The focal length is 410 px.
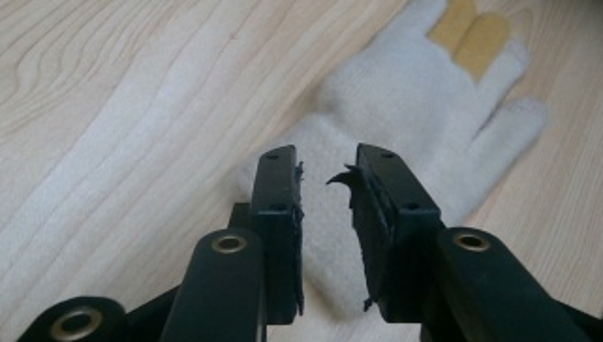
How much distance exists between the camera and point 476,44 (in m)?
0.23

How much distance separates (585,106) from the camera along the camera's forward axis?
25.2cm

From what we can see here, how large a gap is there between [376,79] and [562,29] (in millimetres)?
189

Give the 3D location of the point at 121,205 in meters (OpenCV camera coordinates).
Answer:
(-0.069, 0.013, 0.155)

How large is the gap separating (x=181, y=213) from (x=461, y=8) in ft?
0.64

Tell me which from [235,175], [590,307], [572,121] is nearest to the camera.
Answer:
[235,175]

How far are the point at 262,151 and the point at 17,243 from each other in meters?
0.10

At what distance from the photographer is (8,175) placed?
0.489 feet

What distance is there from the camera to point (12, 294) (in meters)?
0.13

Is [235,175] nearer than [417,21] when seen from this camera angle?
Yes

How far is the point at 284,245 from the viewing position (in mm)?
79

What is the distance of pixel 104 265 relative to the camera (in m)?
0.14

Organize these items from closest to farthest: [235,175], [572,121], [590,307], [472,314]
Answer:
[472,314]
[235,175]
[590,307]
[572,121]

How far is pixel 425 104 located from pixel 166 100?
4.51 inches

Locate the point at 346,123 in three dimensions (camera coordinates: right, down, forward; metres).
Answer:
(0.018, -0.019, 0.167)

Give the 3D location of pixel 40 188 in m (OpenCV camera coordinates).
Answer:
(-0.097, 0.007, 0.150)

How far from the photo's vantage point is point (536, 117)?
0.22m

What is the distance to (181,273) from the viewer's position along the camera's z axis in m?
0.15

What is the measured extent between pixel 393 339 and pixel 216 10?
0.17 meters

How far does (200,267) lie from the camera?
6.7cm

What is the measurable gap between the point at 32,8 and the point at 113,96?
0.185 ft

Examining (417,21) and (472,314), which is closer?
(472,314)
